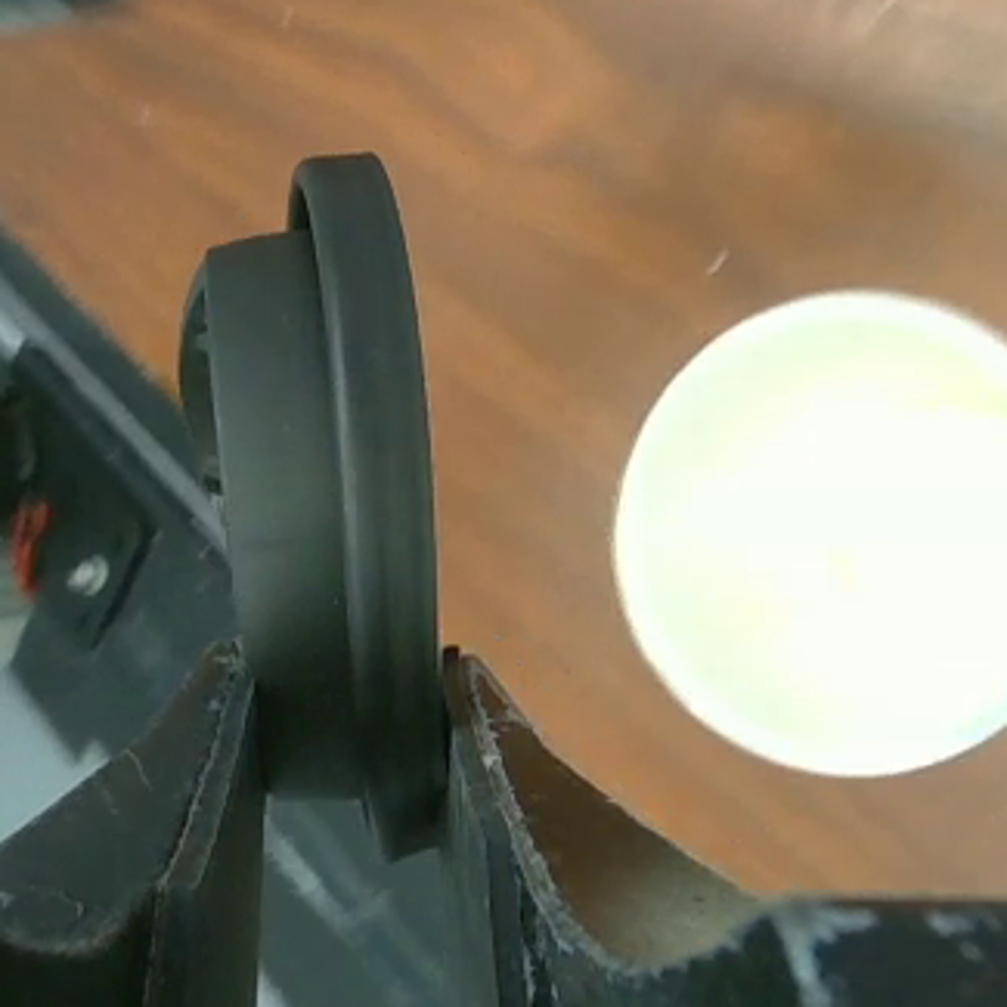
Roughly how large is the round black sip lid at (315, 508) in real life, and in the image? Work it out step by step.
Real span ≈ 6.1 cm
Edges: (288, 231), (345, 799)
Span in the image = sqrt((345 - 288)^2 + (799 - 231)^2) = 571 px
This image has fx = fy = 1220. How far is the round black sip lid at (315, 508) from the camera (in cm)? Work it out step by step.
Depth = focal length * real span / span in the image = 1220 * 6.1 / 571 = 13.0 cm
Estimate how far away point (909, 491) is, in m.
0.217
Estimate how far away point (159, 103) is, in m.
0.500
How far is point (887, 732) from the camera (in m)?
0.219
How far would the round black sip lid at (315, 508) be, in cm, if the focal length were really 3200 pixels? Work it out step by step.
Depth = focal length * real span / span in the image = 3200 * 6.1 / 571 = 34.2 cm
